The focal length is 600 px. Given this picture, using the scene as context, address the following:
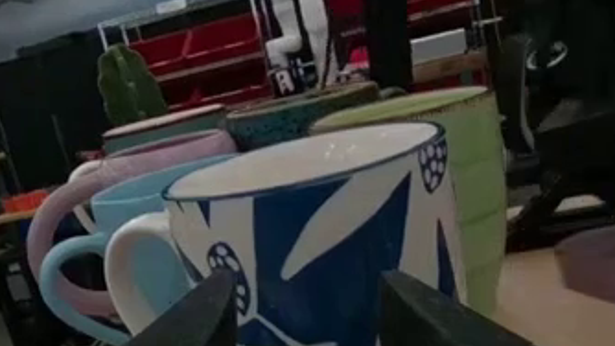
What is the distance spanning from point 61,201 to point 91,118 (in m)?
4.34

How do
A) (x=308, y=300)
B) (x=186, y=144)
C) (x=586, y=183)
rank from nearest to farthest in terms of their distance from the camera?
1. (x=308, y=300)
2. (x=186, y=144)
3. (x=586, y=183)

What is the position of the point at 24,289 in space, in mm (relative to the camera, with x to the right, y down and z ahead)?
(-1476, 609, 2982)

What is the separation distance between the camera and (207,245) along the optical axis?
0.15 meters

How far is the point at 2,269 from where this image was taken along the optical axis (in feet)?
9.86

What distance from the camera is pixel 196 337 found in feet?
0.25

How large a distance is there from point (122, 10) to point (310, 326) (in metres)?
5.26

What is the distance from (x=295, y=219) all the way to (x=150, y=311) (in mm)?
87

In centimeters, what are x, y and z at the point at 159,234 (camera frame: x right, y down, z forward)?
(-4.7, 2.0, 18.6)

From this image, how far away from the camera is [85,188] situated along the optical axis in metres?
0.33

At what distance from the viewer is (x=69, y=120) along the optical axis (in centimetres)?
436.3

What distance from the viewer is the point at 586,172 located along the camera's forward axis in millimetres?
418

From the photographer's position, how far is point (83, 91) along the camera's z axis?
4.39 metres

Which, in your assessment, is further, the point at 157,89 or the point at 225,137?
the point at 157,89

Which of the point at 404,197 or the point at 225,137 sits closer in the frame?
the point at 404,197

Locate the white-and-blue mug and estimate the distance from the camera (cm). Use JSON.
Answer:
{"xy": [313, 267], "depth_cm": 14.3}

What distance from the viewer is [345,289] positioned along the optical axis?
144 millimetres
